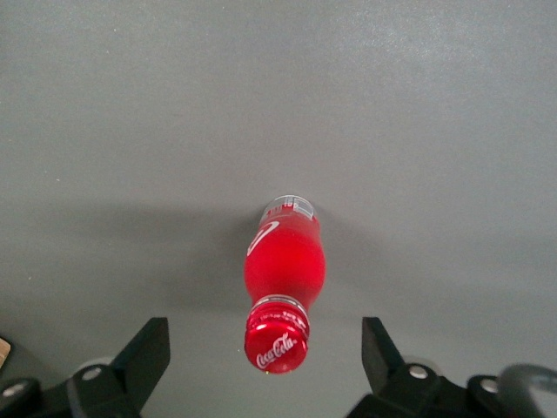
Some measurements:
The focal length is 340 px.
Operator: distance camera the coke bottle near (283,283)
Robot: About 16.4cm
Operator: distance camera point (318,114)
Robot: About 28.9cm
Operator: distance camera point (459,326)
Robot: About 33.3cm
